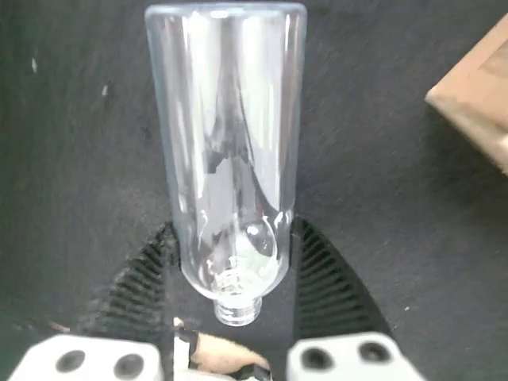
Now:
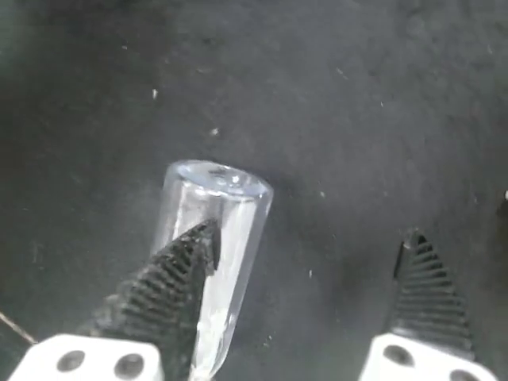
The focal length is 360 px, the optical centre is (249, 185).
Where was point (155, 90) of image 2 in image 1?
[33, 62]
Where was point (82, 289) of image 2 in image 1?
[43, 262]
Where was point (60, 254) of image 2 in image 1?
[13, 234]
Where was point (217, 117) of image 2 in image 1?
[101, 77]
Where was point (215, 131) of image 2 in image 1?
[104, 90]
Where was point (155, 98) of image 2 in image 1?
[37, 69]
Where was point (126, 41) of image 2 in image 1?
out of view
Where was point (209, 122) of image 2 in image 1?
[96, 83]
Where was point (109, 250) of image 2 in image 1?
[53, 224]
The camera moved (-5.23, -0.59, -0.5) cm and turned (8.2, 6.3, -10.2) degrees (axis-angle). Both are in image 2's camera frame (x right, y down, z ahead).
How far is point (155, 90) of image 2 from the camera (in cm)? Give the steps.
Same point in image 1: (33, 62)
Lens distortion: small
Without the rotation = (33, 62) rotated by (-8.2, -6.3, 10.2) degrees = (9, 70)
Disparity in x = 9 - 155 = -146 px
Pixels from centre = 9 - 249 = -240 px
Depth = (focal length * move right - pixels from centre * move ahead) / disparity = (360 * (-5.23) - (-240) * (-0.5)) / (-146) = (-1882.8 - 120) / (-146) = -2002.8 / (-146) = 13.7 cm
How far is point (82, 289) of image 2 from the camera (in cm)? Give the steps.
Same point in image 1: (43, 262)
Lens distortion: small
Without the rotation = (43, 262) rotated by (-8.2, -6.3, 10.2) degrees = (-39, 279)
Disparity in x = -39 - 82 = -121 px
Pixels from centre = -39 - 249 = -288 px
Depth = (focal length * move right - pixels from centre * move ahead) / disparity = (360 * (-5.23) - (-288) * (-0.5)) / (-121) = (-1882.8 - 144) / (-121) = -2026.8 / (-121) = 16.8 cm
